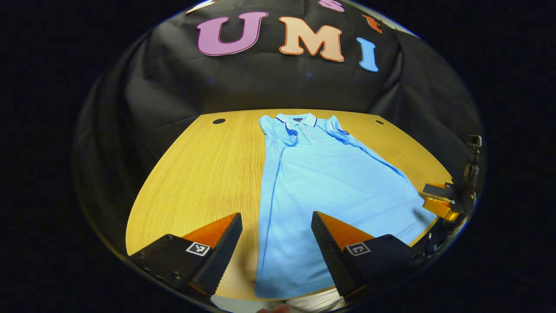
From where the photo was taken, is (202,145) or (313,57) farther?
(313,57)

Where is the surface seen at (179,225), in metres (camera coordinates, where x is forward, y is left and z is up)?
(0.157, 0.159, -0.119)

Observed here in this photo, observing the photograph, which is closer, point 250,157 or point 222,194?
point 222,194

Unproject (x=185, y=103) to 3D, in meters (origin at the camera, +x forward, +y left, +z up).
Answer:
(0.484, 0.425, 0.293)

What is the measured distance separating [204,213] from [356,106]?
0.87 meters

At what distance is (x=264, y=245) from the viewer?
151 mm

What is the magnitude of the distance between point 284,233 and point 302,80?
64.5cm

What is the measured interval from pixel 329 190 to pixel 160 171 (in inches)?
15.06

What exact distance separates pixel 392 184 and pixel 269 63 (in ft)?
2.12

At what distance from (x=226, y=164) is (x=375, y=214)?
0.32 metres

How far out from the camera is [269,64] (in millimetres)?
455

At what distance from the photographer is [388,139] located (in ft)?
1.44

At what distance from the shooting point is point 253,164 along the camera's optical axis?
292 millimetres

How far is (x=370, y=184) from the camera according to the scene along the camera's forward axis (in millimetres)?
246

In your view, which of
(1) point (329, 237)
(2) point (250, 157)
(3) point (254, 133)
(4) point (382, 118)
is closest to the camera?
(1) point (329, 237)

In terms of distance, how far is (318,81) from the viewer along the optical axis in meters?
0.54

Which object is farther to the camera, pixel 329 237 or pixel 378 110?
pixel 378 110

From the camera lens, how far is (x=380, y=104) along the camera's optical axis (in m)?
0.64

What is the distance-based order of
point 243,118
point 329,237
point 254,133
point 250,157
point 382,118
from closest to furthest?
point 329,237 < point 250,157 < point 254,133 < point 243,118 < point 382,118

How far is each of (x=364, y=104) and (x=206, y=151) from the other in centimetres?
84.4

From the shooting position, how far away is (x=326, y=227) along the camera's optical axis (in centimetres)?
10.6

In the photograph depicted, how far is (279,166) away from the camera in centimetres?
28.5

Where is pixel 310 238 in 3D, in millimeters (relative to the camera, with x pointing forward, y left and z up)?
(162, -45, -125)
